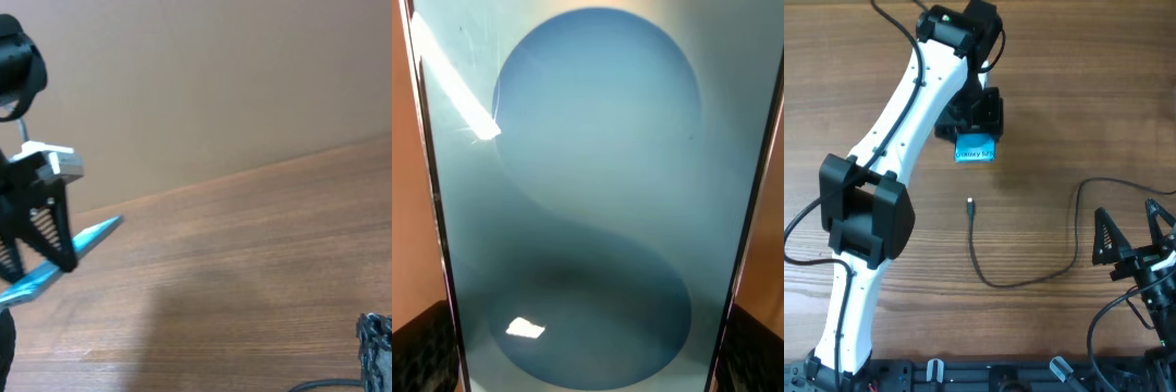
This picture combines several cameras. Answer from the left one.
How far laterally do the gripper fingers have to travel to be aligned with the turquoise-screened phone at (98,236)?
A: right 95 millimetres
B: left 95 millimetres
B
gripper pushed 300 millimetres where it points... still short of the turquoise-screened phone at (98,236)?
A: No
B: Yes
A
